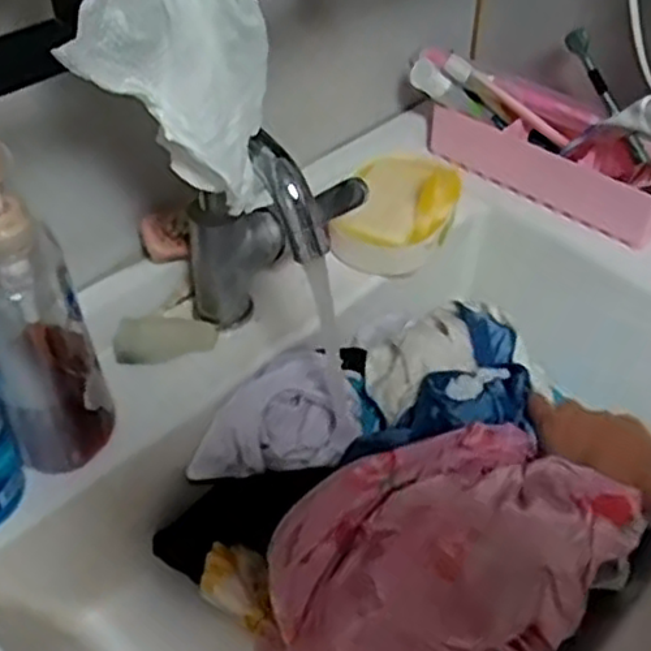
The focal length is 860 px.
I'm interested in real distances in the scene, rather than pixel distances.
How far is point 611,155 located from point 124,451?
49.6 centimetres

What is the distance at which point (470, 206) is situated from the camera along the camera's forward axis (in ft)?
2.675

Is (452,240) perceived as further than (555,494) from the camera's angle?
Yes

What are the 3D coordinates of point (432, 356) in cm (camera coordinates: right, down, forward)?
(7.8, 2.2, 62.0)

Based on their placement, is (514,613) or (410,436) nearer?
(514,613)

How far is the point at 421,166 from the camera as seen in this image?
781 mm

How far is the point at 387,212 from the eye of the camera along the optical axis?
75.1cm

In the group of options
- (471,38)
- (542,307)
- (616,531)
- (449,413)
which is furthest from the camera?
(471,38)

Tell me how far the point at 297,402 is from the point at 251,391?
33mm

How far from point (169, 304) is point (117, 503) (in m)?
0.159

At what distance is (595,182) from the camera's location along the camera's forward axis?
72.5cm

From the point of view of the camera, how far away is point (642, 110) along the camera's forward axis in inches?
25.25

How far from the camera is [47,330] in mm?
568

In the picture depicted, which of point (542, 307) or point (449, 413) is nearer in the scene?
point (449, 413)

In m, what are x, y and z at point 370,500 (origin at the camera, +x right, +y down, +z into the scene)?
(0.030, 0.112, 0.561)

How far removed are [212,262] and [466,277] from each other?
0.260 meters

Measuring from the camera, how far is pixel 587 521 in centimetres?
49.7

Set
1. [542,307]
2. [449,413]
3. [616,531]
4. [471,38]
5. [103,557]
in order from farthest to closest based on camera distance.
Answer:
[471,38], [542,307], [103,557], [449,413], [616,531]

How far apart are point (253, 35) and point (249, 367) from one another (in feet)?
0.928

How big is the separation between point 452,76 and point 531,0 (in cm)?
10.9

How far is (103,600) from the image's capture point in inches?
25.40

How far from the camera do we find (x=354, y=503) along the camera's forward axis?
0.565 metres

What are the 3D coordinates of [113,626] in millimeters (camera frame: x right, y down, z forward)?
(-149, 212, 642)
